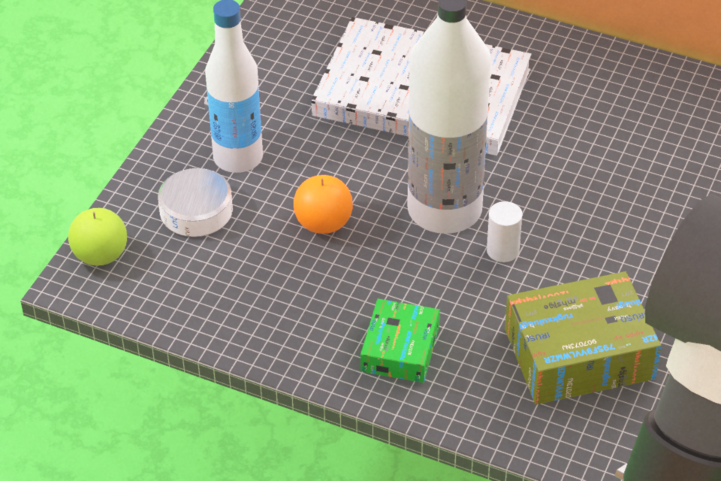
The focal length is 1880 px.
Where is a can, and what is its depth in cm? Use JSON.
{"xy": [195, 202], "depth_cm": 216.9}
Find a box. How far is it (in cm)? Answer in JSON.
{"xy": [581, 337], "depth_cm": 199.7}
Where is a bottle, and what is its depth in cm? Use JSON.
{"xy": [233, 95], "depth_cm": 215.8}
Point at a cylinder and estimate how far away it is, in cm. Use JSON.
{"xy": [504, 231], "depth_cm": 211.1}
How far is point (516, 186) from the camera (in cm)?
223.2
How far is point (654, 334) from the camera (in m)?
2.000
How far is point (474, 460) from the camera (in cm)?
196.6
